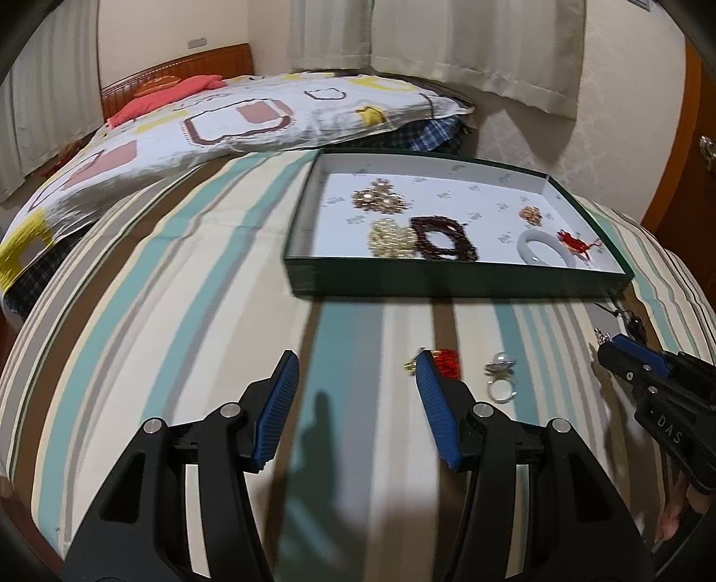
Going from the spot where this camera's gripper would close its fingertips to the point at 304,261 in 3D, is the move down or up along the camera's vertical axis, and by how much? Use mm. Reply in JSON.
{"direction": "up", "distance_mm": 52}

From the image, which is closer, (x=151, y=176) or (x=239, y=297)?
(x=239, y=297)

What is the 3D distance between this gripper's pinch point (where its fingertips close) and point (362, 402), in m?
0.03

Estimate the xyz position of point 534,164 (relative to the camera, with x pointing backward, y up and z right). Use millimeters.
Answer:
(-741, 431, 609)

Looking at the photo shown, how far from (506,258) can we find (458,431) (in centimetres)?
20.3

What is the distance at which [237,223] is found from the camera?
0.25m

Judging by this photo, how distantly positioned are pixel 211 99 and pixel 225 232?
3.101 ft

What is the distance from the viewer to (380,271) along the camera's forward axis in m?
0.17

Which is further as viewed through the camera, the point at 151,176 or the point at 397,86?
the point at 397,86

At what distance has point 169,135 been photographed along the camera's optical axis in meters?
0.43

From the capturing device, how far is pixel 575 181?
645 mm

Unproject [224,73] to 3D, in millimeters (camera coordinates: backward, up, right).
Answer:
(-1643, 1891, -1172)

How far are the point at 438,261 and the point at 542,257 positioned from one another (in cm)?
15.1

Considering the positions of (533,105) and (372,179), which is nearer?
(372,179)

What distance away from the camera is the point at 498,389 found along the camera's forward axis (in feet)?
0.47

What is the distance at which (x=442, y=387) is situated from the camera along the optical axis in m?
0.09

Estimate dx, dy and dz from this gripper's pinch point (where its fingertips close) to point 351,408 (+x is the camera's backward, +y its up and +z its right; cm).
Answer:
(-0.7, -2.9, -0.4)

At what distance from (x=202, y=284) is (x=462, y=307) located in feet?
0.65

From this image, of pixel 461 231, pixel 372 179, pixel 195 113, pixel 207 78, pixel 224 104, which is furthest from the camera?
pixel 207 78

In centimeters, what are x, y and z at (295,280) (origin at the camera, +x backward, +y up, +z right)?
(-17.9, 0.6, -4.1)

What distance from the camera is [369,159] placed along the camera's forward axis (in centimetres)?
31.6

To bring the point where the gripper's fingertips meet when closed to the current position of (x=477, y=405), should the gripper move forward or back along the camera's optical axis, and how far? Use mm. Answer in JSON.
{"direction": "back", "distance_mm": 56}

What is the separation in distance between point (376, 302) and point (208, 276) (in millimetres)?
136

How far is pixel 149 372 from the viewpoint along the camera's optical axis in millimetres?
139

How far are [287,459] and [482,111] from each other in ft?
3.61

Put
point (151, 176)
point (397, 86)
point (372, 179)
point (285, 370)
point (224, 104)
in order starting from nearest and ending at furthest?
point (285, 370), point (372, 179), point (151, 176), point (224, 104), point (397, 86)

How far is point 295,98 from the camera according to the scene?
610 mm
